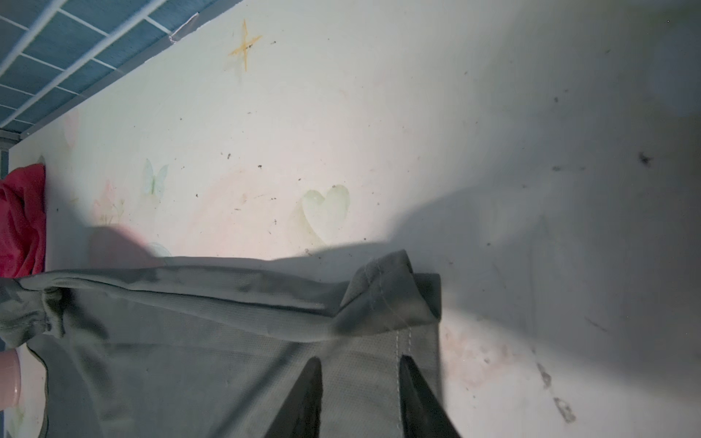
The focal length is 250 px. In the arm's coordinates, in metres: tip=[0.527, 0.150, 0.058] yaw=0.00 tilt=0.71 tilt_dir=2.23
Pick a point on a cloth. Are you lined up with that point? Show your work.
Cloth: at (173, 350)
Where the gripper would land, going straight down: (385, 338)
Offset right in the image ≈ -0.187 m
Offset up in the image ≈ -0.037 m
Image right, in the arm's axes = (cos(yaw), sin(yaw)) = (cos(0.00), sin(0.00)) = (1.000, 0.000)
Image up, in the arm's axes = (-sin(yaw), cos(yaw)) = (0.000, 1.000)
Move = offset right · image right + offset up · image up = -0.187 · (1.000, 0.000) + (-0.037) · (0.000, 1.000) = (-0.187, -0.037) m
New position = tip + move = (0.527, 0.150) + (-0.187, -0.037) = (0.340, 0.113) m
Distance to move = √((-0.187)² + (-0.037)²) = 0.191 m
Lined up (within 0.02 m)? 0.191 ≥ 0.02, so no
